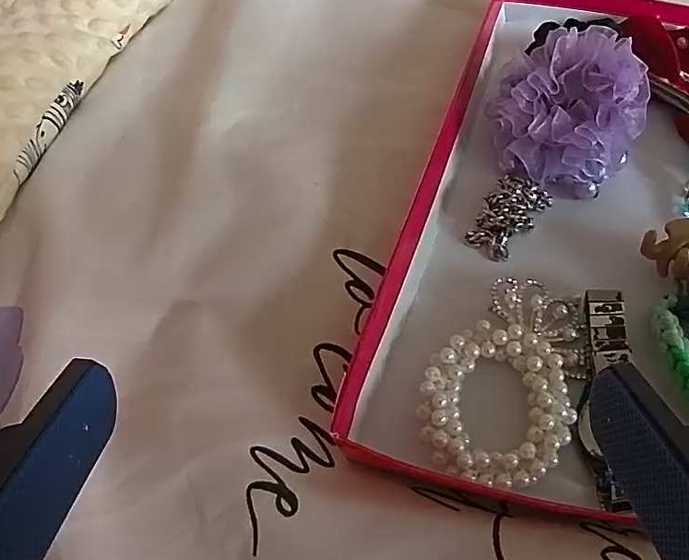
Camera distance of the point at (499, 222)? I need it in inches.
9.2 in
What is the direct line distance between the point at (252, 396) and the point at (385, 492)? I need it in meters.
0.065 m
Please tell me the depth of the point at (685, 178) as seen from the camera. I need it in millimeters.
233 mm
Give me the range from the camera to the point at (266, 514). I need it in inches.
6.8 in
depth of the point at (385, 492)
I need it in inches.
6.8 in
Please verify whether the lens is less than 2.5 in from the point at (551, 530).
nope
